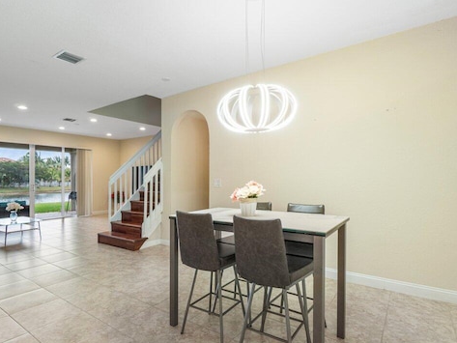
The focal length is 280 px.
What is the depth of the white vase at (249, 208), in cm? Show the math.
Endpoints: (248, 198), (248, 216)
Physical span ≈ 15.2 cm
Span in the image = 216 − 198 = 18 px
Depth = focal length × physical span / span in the image = 280 × 15.2 / 18 = 236.4 cm
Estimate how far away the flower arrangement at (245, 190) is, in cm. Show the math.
Endpoints: (233, 200), (262, 184)
Physical span ≈ 27.6 cm
Span in the image = √((262 − 233)² + (200 − 184)²) = 33 px
Depth = focal length × physical span / span in the image = 280 × 27.6 / 33 = 234.2 cm
